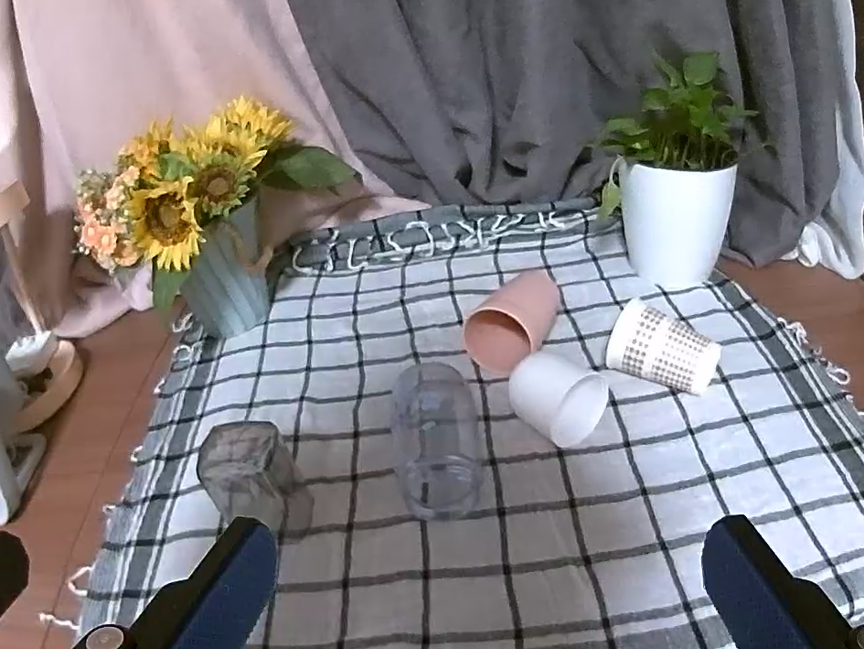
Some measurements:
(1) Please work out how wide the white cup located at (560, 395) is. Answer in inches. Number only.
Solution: 3
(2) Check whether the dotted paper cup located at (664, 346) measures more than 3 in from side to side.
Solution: nope
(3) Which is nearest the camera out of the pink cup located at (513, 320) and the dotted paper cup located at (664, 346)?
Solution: dotted paper cup
